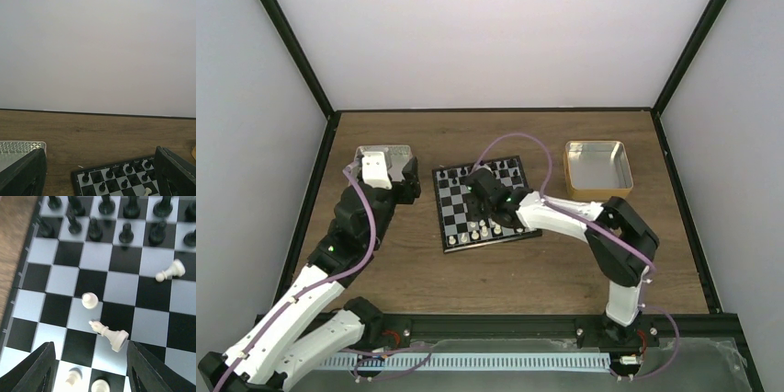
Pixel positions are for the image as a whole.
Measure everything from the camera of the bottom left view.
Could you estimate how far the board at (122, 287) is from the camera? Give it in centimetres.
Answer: 16.3
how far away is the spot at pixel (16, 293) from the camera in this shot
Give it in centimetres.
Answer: 17.4
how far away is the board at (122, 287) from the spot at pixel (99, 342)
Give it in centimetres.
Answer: 5.9
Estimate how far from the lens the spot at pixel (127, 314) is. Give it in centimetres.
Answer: 15.6
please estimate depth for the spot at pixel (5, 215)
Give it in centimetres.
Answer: 22.0
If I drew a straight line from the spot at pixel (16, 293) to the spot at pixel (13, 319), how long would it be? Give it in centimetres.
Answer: 2.9
